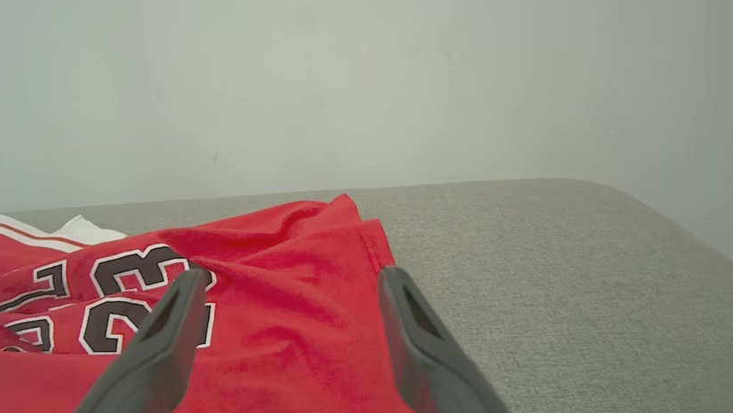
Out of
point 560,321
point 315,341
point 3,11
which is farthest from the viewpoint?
point 3,11

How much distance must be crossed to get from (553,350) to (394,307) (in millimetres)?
206

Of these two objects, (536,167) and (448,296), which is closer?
(448,296)

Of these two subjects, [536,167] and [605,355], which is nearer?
[605,355]

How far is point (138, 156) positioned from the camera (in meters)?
0.652

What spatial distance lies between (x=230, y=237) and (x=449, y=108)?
450mm

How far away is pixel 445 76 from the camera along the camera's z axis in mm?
666

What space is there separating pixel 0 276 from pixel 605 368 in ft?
1.244

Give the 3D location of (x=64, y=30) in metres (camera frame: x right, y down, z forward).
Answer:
(-0.415, -0.245, 0.584)

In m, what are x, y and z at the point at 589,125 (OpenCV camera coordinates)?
(0.327, -0.116, 0.715)

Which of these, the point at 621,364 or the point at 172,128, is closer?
the point at 621,364

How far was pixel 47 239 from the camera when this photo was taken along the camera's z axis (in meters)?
0.316

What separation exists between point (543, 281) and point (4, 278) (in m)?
0.372

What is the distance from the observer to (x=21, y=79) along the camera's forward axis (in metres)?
0.594

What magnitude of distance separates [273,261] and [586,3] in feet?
1.910

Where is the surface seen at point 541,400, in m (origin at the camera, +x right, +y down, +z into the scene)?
(0.092, 0.102, 0.231)

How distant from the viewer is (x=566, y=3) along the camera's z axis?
65.0 centimetres

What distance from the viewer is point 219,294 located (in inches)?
11.26

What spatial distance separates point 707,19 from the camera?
67.9cm

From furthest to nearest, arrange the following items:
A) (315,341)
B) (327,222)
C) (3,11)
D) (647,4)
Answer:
(647,4) > (3,11) > (327,222) > (315,341)

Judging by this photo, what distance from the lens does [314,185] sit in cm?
69.9

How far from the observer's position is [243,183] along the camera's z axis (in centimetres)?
68.6

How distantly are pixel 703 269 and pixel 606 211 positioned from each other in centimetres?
11.1
